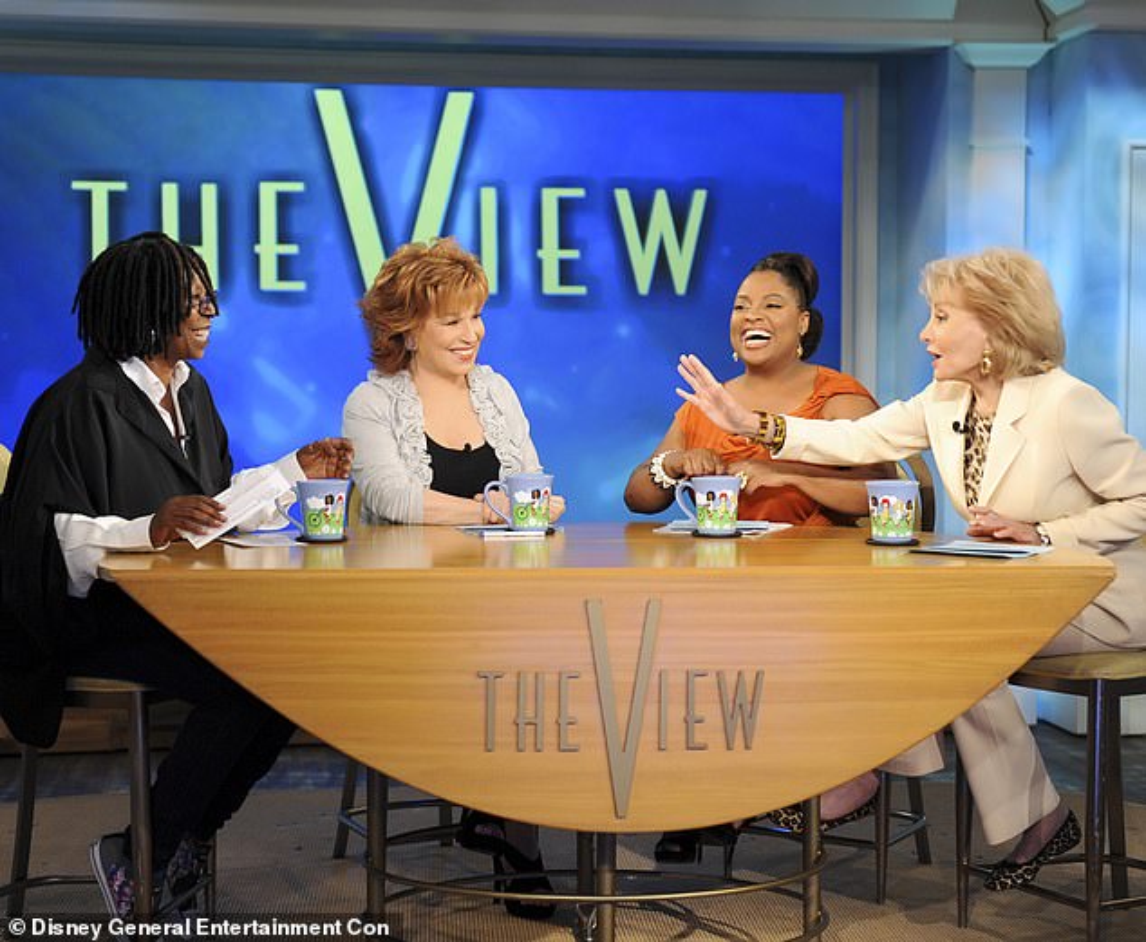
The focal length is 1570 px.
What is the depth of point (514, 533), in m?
3.111
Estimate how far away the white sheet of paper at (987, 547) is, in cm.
276.8
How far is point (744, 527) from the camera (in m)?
3.246
